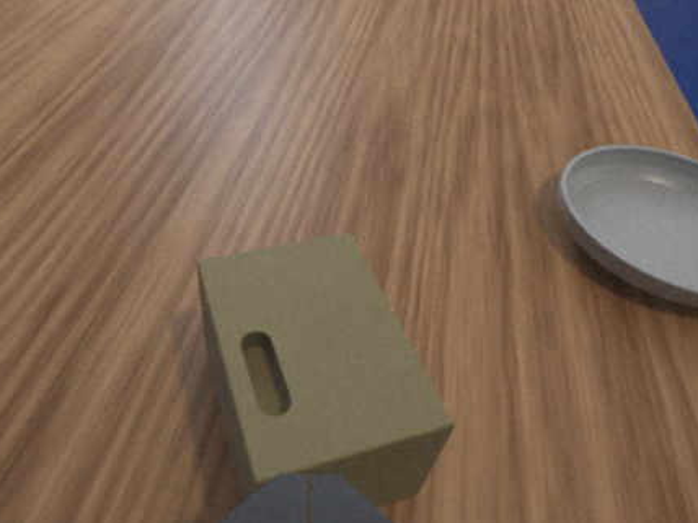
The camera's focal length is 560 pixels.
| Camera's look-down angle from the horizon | 45 degrees |
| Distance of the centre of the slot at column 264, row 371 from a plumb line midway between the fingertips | 3.8 cm |
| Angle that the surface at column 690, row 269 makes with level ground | 0 degrees |
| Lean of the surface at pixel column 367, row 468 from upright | 0 degrees |
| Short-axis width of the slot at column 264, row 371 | 0.8 cm |
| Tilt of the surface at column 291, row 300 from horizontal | 0 degrees |
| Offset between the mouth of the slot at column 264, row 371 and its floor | 0.7 cm |
